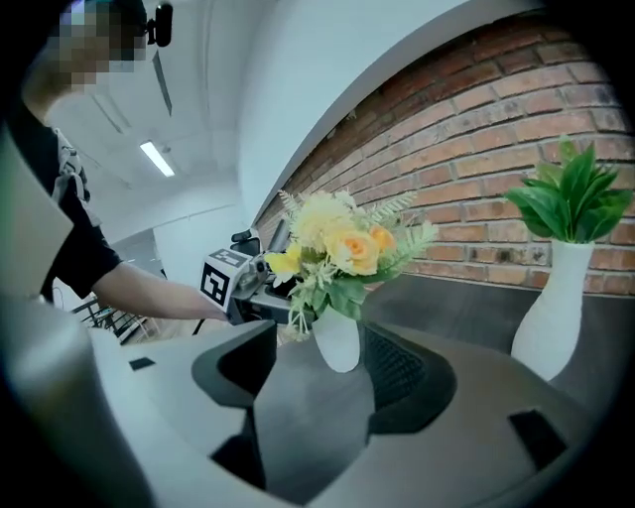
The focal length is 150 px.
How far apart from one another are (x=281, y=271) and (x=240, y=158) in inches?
122.49

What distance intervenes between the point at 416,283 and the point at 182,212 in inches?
182.35

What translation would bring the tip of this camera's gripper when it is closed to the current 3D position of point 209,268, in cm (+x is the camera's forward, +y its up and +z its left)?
(8.8, 2.6, 15.2)

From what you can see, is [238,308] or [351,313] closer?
[351,313]

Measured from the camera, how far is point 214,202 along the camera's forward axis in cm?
340.1

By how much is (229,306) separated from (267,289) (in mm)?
62

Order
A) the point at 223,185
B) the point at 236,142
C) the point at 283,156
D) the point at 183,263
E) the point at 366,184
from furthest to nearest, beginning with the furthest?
the point at 223,185
the point at 183,263
the point at 236,142
the point at 283,156
the point at 366,184

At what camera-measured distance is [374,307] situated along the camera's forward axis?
0.419m

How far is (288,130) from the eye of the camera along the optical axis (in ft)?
2.314

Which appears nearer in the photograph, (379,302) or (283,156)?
(379,302)

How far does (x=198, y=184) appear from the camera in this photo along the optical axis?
3127 millimetres

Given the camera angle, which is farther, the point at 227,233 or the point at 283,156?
the point at 227,233

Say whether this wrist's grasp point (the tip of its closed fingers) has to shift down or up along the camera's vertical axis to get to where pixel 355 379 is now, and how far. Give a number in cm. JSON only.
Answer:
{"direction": "down", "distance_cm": 18.0}

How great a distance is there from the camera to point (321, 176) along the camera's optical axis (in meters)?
0.814

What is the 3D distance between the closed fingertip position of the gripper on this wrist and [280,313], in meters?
0.105

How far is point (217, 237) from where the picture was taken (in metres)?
3.489

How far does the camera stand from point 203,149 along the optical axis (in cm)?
227.2

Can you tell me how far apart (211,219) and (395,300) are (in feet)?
14.157

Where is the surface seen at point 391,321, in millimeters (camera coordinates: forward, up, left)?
(335, -181, -188)

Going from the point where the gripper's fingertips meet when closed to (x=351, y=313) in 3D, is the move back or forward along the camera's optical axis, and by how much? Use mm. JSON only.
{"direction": "forward", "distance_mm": 30}

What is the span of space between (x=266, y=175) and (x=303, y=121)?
32.16 inches

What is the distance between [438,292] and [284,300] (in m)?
0.442

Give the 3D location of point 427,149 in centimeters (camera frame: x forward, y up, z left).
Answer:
(33.6, 30.2, -32.8)

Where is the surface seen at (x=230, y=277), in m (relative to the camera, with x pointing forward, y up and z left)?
(0.189, -0.037, 0.119)

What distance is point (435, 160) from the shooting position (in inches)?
13.03

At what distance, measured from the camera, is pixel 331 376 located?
0.235 m

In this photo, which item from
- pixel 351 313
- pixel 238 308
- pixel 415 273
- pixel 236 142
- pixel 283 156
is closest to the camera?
pixel 351 313
